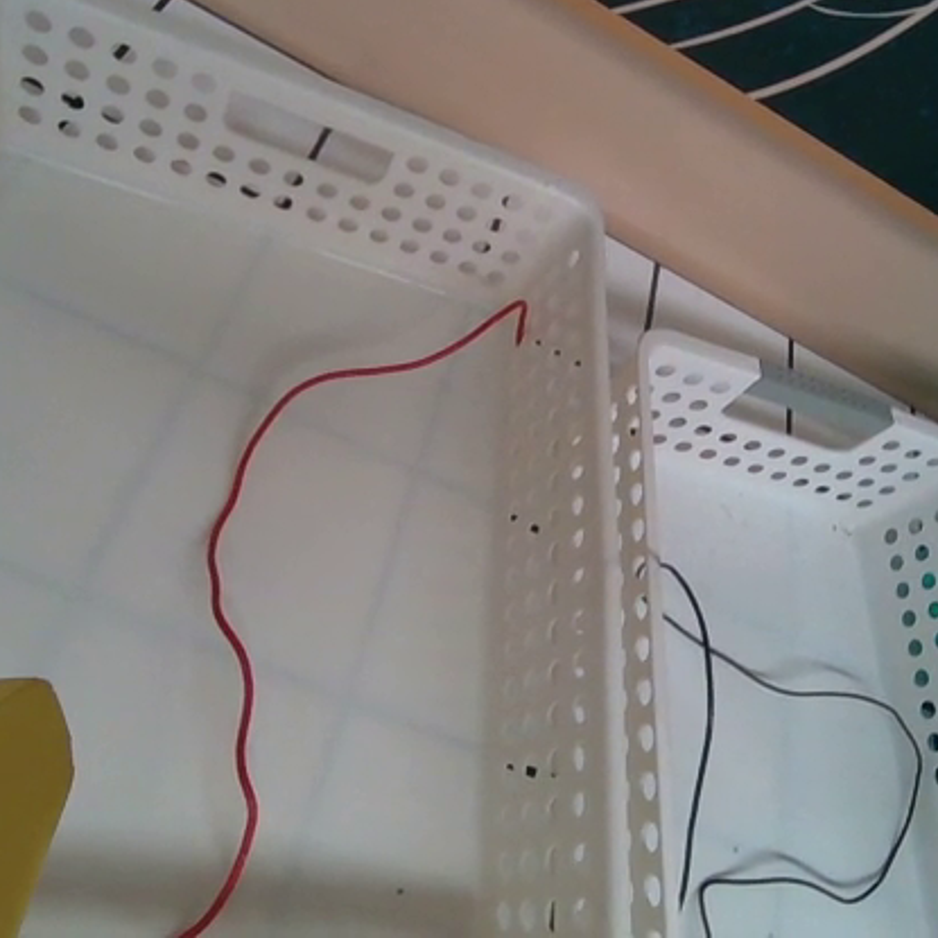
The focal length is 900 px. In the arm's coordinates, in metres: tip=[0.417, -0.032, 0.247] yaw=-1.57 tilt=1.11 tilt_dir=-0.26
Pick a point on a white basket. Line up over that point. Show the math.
White basket: pixel (853, 559)
Spot straight below the gripper: (141, 893)
Error right in the picture ≈ 0.328 m
Error up in the picture ≈ 0.170 m
Picture right, in the arm's axes = (cos(yaw), sin(yaw)) = (cos(-1.57), sin(-1.57)) = (0.001, -1.000)
Picture up, in the arm's axes = (-sin(yaw), cos(yaw)) = (1.000, 0.001)
Move = error right * picture right + error up * picture up = 0.328 * (0.001, -1.000) + 0.170 * (1.000, 0.001) = (0.170, -0.328) m
New position = tip + move = (0.417, -0.032) + (0.170, -0.328) = (0.587, -0.360) m
Distance to move = sqrt(0.170^2 + (-0.328)^2) = 0.369 m
Already lined up (within 0.02 m)? 0.369 >= 0.02, so no
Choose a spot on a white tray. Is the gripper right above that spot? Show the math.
White tray: pixel (105, 231)
Spot straight below the gripper: (141, 893)
Error right in the picture ≈ -0.065 m
Error up in the picture ≈ 0.235 m
Picture right, in the arm's axes = (cos(yaw), sin(yaw)) = (cos(-1.57), sin(-1.57)) = (0.001, -1.000)
Picture up, in the arm's axes = (-sin(yaw), cos(yaw)) = (1.000, 0.001)
Move = error right * picture right + error up * picture up = -0.065 * (0.001, -1.000) + 0.235 * (1.000, 0.001) = (0.235, 0.065) m
New position = tip + move = (0.417, -0.032) + (0.235, 0.065) = (0.652, 0.033) m
Distance to move = sqrt(0.235^2 + 0.065^2) = 0.244 m
Lined up (within 0.02 m)? 0.244 >= 0.02, so no
